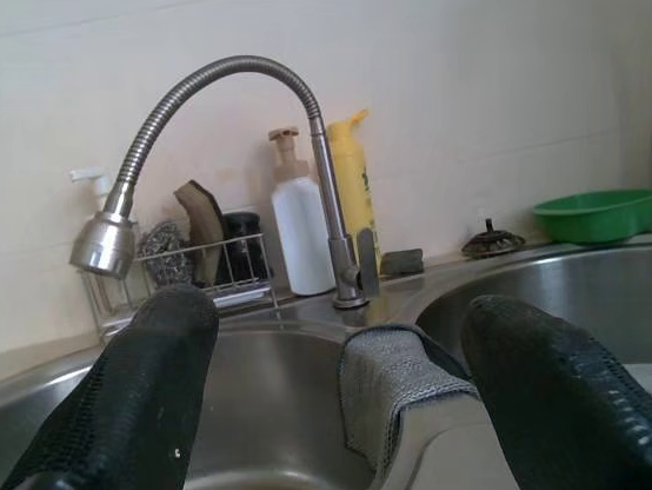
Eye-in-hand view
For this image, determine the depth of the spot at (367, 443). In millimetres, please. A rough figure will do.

363

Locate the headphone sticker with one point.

Not in view

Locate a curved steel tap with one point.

(245, 65)

